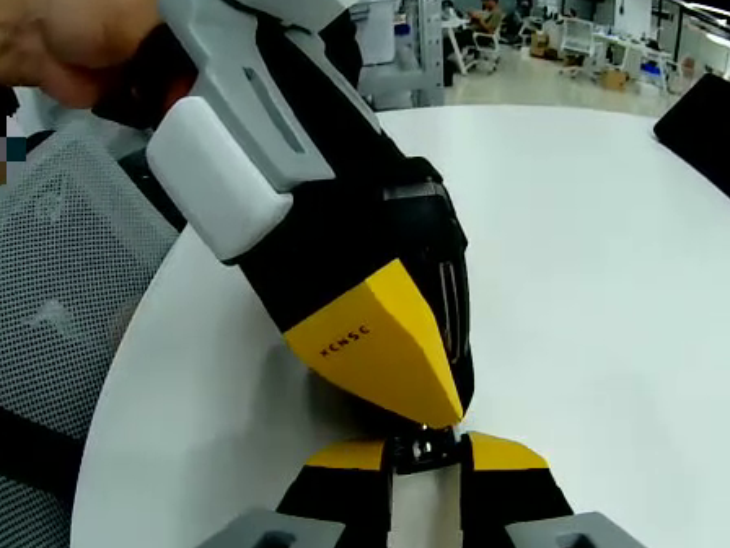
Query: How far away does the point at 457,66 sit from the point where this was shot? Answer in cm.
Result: 309.0
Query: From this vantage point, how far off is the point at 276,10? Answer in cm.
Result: 7.7
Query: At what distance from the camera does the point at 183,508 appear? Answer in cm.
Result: 11.8
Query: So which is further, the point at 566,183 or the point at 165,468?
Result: point at 566,183
